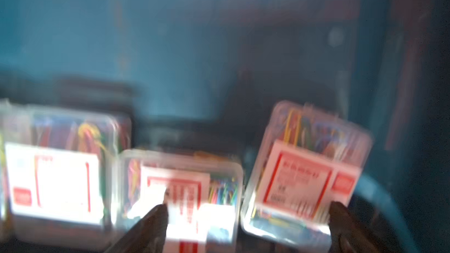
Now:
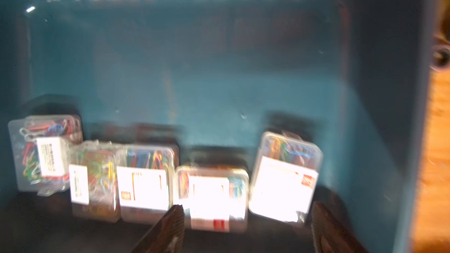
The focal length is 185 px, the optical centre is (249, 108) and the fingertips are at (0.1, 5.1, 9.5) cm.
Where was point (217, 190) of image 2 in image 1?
[189, 191]
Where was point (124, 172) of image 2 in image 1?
[20, 154]
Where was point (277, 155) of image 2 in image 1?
[294, 139]
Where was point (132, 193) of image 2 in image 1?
[35, 192]
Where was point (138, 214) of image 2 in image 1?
[50, 228]
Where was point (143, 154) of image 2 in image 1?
[62, 125]
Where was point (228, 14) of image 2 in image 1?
out of view
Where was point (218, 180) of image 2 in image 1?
[193, 175]
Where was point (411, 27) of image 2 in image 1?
out of view
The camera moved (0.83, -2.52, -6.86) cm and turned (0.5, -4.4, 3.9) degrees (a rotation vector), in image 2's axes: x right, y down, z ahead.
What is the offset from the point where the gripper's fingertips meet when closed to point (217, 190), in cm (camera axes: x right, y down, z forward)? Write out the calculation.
Same point in image 1: (189, 191)
Lens distortion: small
Corrected for the turn = (189, 191) rotated by (-0.5, 4.4, -3.9) degrees = (210, 195)
Shift in x = 210 − 217 = -7 px, too small to triangulate
Estimated depth ≈ 16.9 cm
Right of the camera ≈ -2.9 cm
Down from the camera ≈ 7.0 cm
From the fingertips = (right, down, depth) − fingertips = (-2.9, 7.0, 16.9) − (0.1, 5.1, 9.5) = (-3.0, 1.9, 7.4) cm
Is that point where the fingertips would close? no
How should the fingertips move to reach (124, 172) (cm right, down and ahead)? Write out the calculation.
Same point in image 1: (20, 154)
Lens distortion: small
Corrected for the turn = (20, 154) rotated by (-0.5, 4.4, -3.9) degrees = (56, 166)
Shift in x = 56 − 124 = -68 px
Pixels from centre = 56 − 249 = -193 px
Depth = (focal length × move right − pixels from centre × move ahead) ÷ shift = (185 × 0.83 − (-193) × (-6.86)) ÷ (-68) = (153.55 − 1323.98) ÷ (-68) = -1170.43 ÷ (-68) = 17.2 cm
Right of the camera ≈ -11.6 cm
Down from the camera ≈ 5.6 cm
From the fingertips = (right, down, depth) − fingertips = (-11.6, 5.6, 17.2) − (0.1, 5.1, 9.5) = (-11.7, 0.5, 7.7) cm
Is that point where the fingertips would close? no
